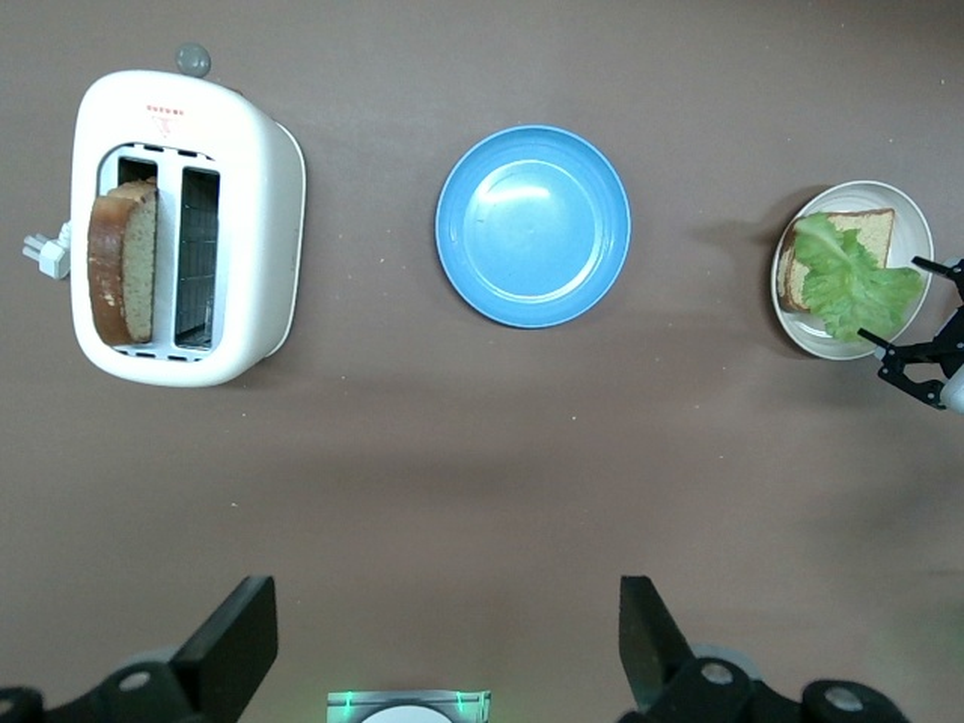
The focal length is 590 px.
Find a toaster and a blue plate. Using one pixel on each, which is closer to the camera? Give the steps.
Toaster: pixel (226, 166), depth ≈ 40.9 cm
Blue plate: pixel (533, 207), depth ≈ 59.6 cm
Comparison: 40.9 < 59.6
Closer to the camera: toaster
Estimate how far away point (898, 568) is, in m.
0.77
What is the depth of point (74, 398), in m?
0.58
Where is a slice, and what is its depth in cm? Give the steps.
Position in the image: (122, 234)
Edge pixels: (122, 186), (122, 344)
Size in the image = 344 - 186 = 158 px
Physical size ≈ 10.3 cm
Depth = focal length * physical size / size in the image = 590 * 10.3 / 158 = 38.5 cm
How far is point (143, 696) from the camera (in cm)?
9.9
